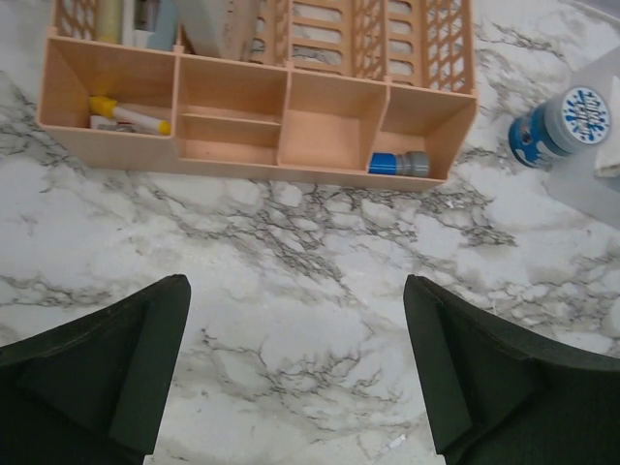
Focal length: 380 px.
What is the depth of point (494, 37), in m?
0.445
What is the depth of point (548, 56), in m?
0.461
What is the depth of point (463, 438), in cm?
9.3
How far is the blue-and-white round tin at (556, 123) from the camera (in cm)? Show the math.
Actual span ≈ 5.8 cm
Opposite edges: (546, 102), (572, 153)
Span in the image = √((572 - 546)² + (153 - 102)²) = 57 px
Distance = focal length × actual span / span in the image = 380 × 5.8 / 57 = 38.7 cm
